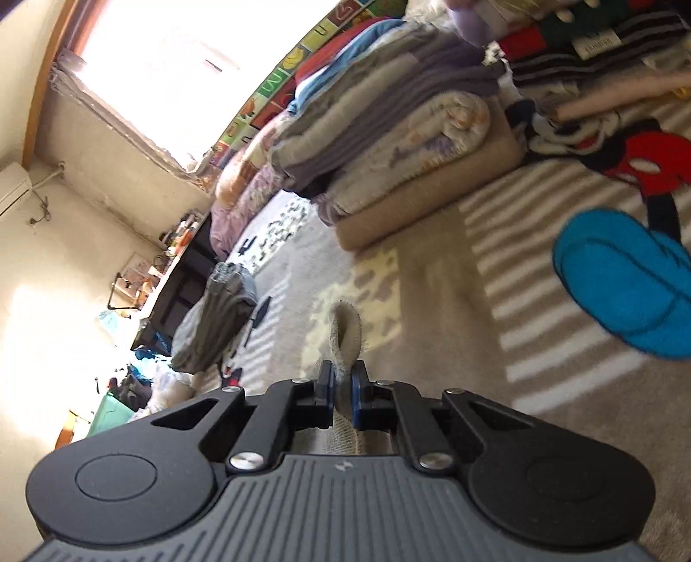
Prompt: From the surface at (479, 381), how far is the surface at (103, 468)? [cm]
Response: 19.2 cm.

Prompt: From the surface at (594, 421), how far is the surface at (115, 238)? [cm]
Response: 259.6 cm.

Prompt: From the surface at (204, 339), how far is the surface at (191, 166)? [cm]
Response: 135.2 cm.

